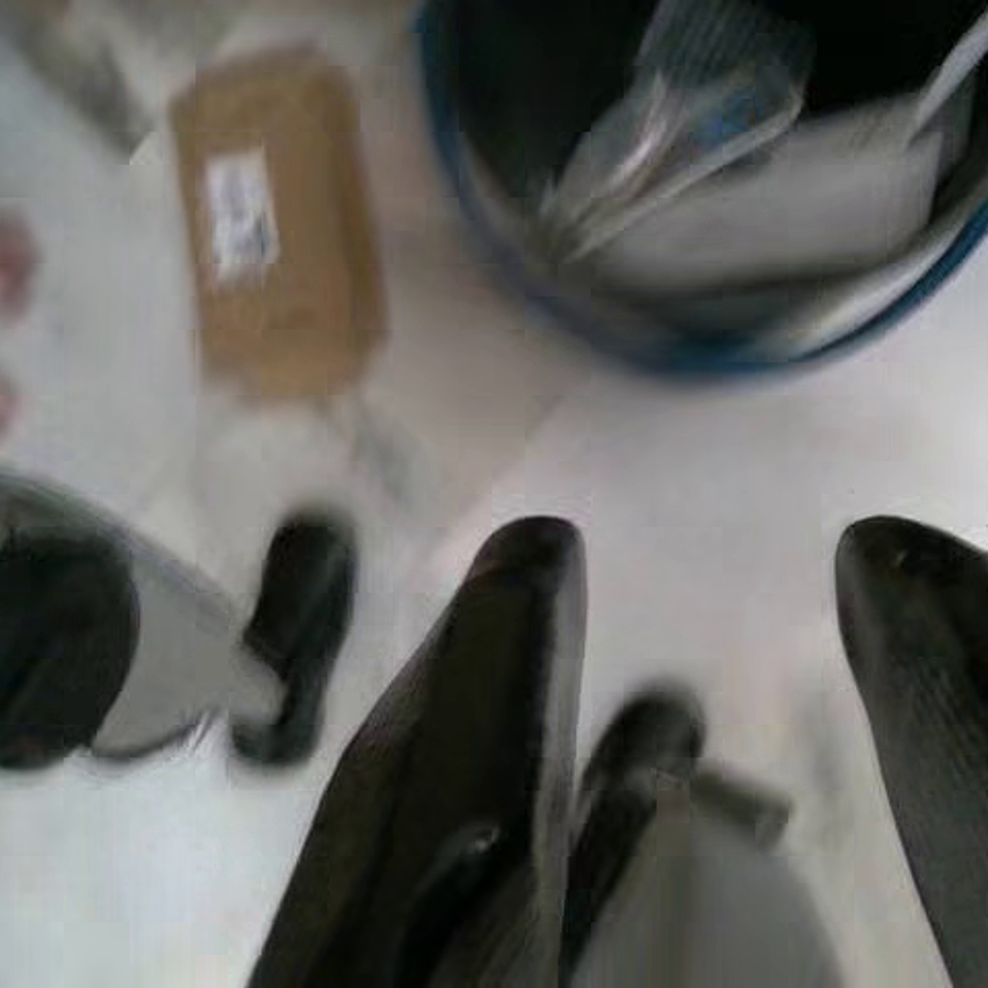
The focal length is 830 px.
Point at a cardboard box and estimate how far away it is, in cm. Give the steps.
Pixel: (287, 266)
Endpoints: (189, 237), (369, 215)
Size in the image = √((369 − 189)² + (237 − 215)²) = 181 px
Actual size ≈ 14.4 cm
Depth = focal length × actual size / size in the image = 830 × 14.4 / 181 = 66.0 cm
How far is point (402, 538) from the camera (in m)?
0.65
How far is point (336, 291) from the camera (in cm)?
64.5
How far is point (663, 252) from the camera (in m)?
0.47
